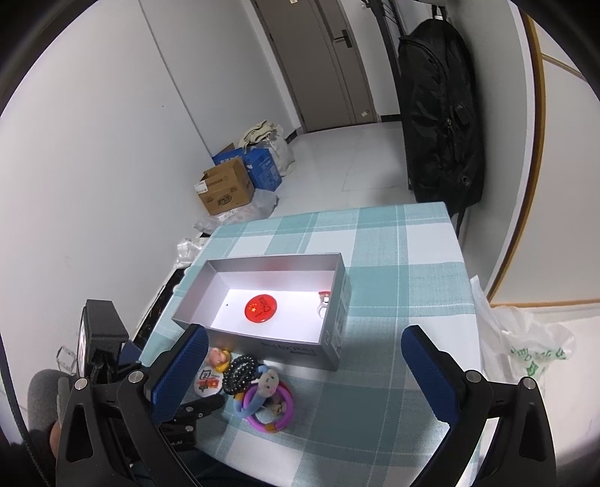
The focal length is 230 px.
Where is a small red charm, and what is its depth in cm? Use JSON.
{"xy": [261, 308], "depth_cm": 27.4}
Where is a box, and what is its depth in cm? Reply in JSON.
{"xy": [224, 276], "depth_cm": 30.7}
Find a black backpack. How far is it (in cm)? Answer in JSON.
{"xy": [438, 102], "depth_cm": 28.0}
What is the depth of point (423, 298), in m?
0.22
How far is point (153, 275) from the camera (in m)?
0.96
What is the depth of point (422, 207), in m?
0.32
